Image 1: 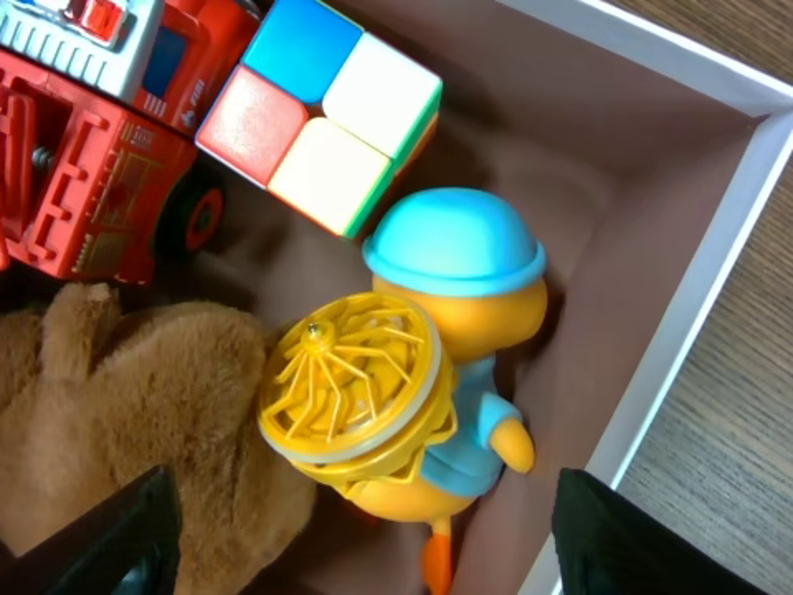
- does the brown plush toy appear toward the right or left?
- left
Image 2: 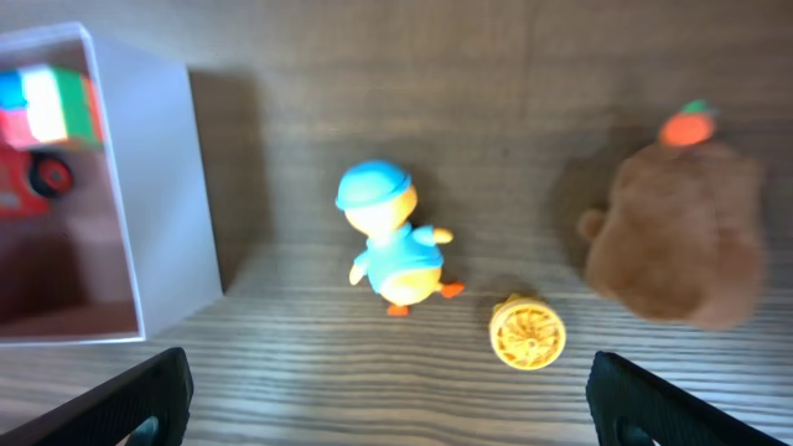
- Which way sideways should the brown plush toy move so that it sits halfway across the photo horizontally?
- left
